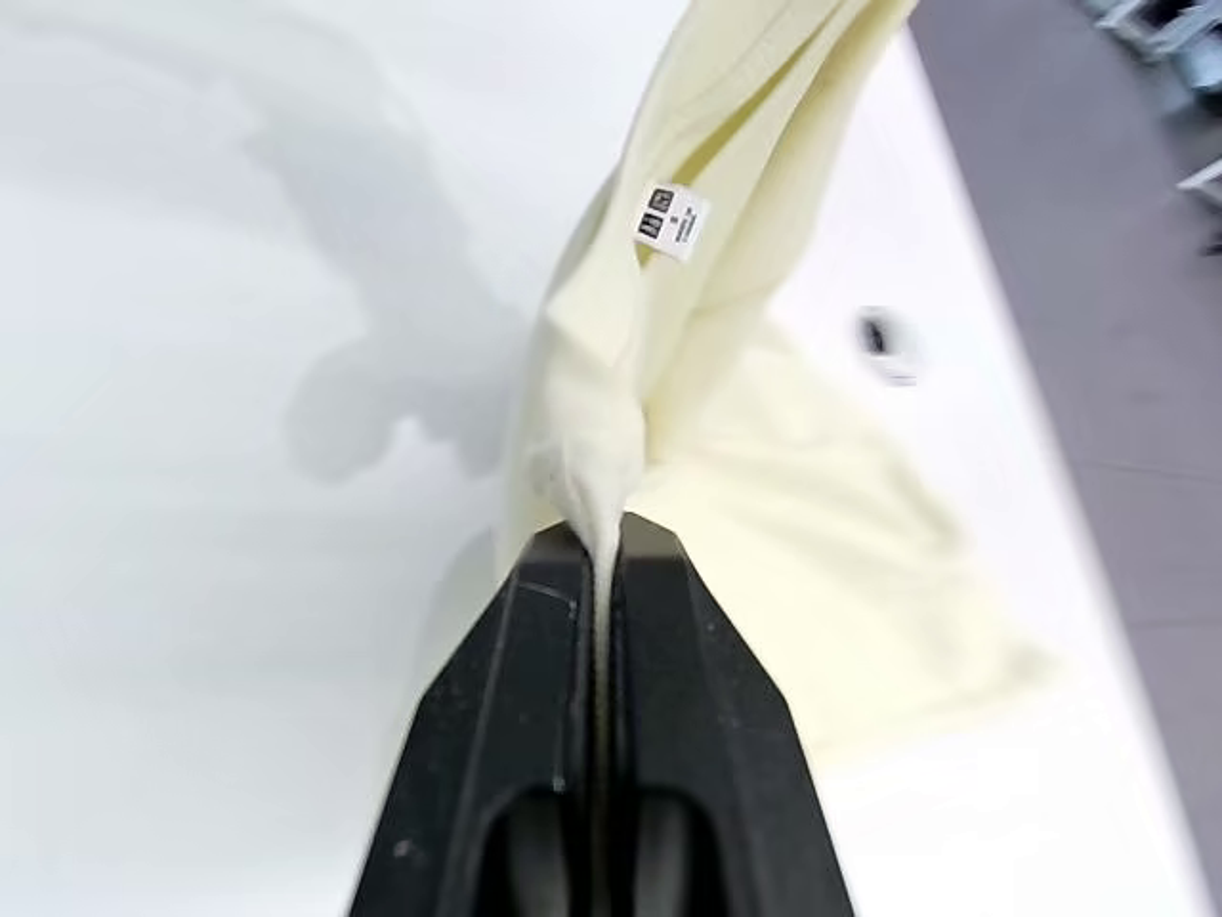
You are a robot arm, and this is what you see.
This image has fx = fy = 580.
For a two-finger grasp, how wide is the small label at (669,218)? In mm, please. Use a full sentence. The real-world width of the small label at (669,218) is close to 14 millimeters.
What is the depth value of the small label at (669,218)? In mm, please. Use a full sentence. The z-distance from the camera to the small label at (669,218) is 127 millimeters.
